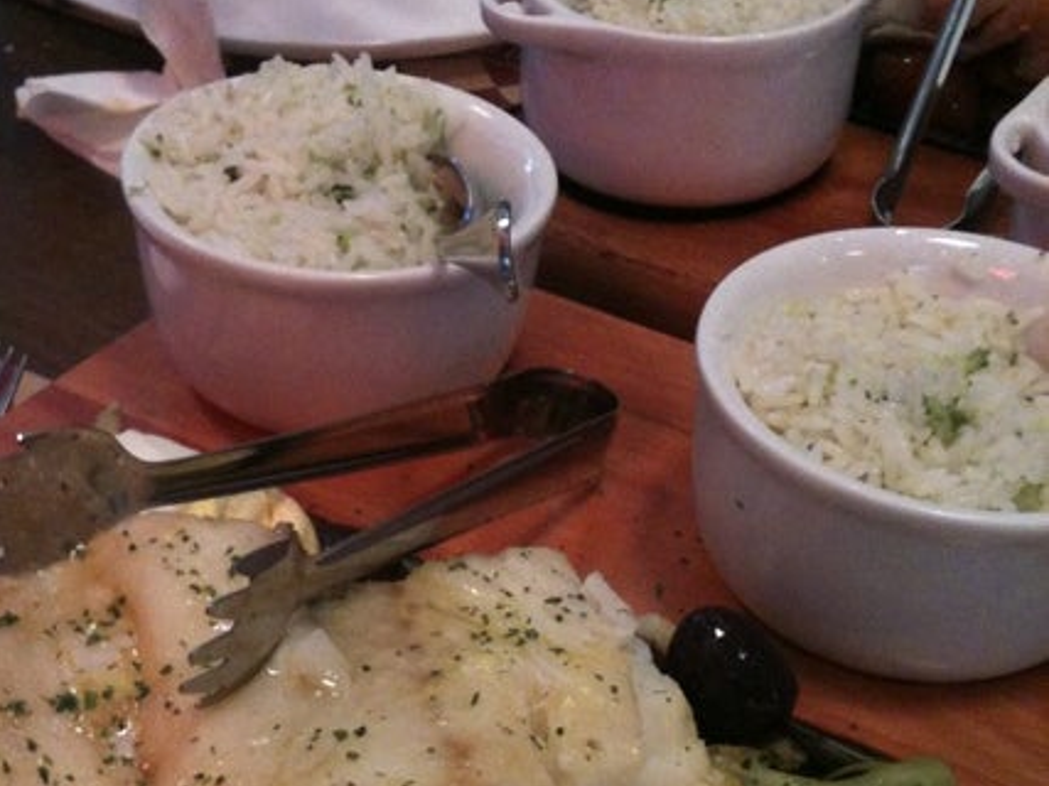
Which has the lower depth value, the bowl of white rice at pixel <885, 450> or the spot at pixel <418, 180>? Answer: the bowl of white rice at pixel <885, 450>
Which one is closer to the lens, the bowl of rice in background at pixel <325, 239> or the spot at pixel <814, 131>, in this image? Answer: the bowl of rice in background at pixel <325, 239>
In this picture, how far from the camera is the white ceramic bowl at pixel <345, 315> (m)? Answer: ~0.662 metres
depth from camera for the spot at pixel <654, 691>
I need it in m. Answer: ~0.578 metres
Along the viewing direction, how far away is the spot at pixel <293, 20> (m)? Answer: ~0.905 metres
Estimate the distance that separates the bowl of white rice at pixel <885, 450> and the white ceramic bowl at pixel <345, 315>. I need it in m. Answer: ~0.153 metres
